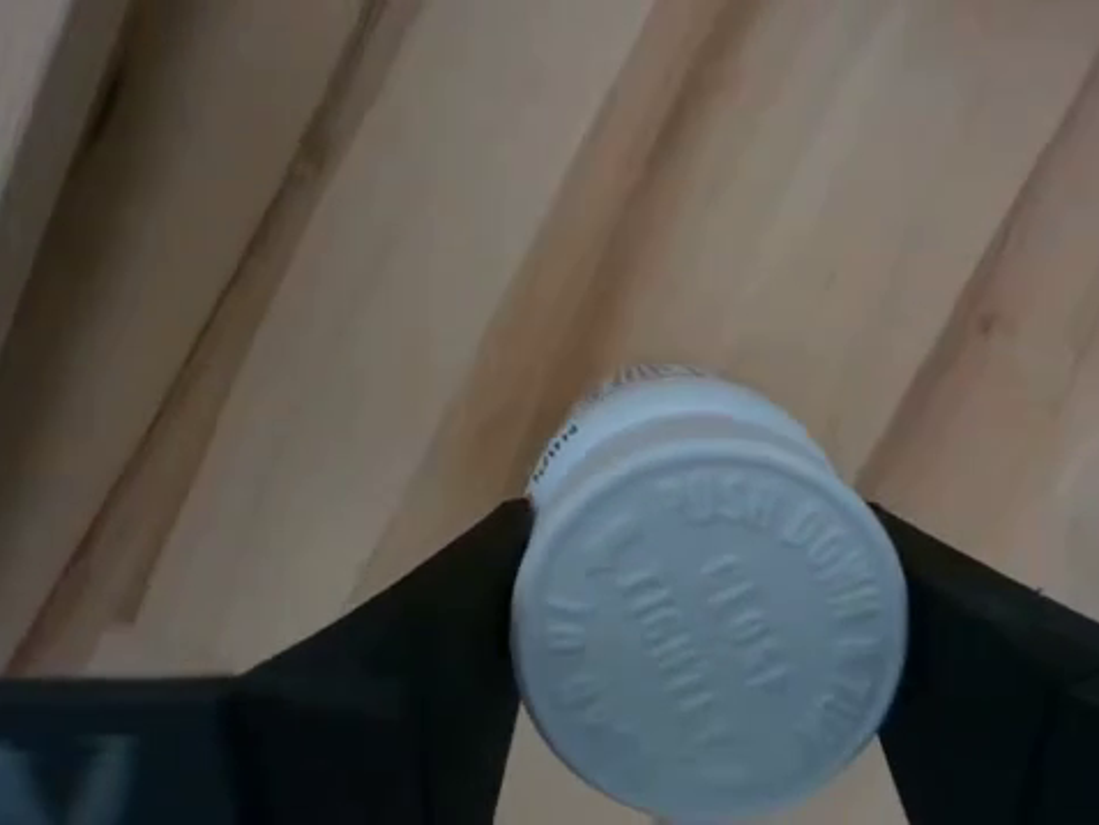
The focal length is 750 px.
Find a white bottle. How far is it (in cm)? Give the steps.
Location: (710, 627)
Edge pixels: (522, 572), (906, 623)
Size in pixels = √((906 - 522)² + (623 - 572)²) = 387 px
Actual size ≈ 4.3 cm
Distance = focal length × actual size / size in pixels = 750 × 4.3 / 387 = 8.3 cm
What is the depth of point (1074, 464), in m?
0.18
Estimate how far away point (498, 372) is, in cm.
16.8
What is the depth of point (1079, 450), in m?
0.18
